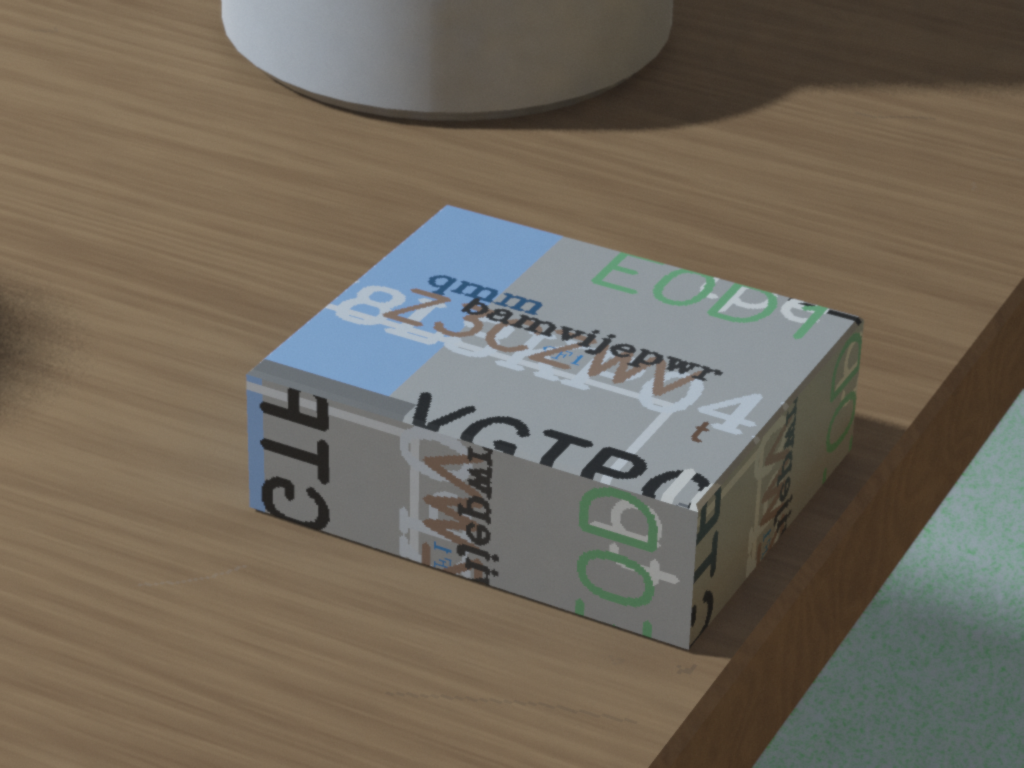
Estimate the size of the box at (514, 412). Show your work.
Physical span ≈ 9.8 cm
Endpoints: (277, 348), (813, 494)
Apparent span = √((813 − 277)² + (494 − 348)²) = 556 px
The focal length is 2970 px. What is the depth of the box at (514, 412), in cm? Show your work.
Distance = focal length × physical span ÷ apparent span = 2970 × 9.8 ÷ 556 = 52.3 cm
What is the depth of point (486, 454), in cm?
48.8
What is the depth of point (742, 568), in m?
0.501
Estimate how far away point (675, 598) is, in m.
0.483
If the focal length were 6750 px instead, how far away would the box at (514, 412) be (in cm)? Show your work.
Distance = focal length × physical span ÷ apparent span = 6750 × 9.8 ÷ 556 = 119.0 cm
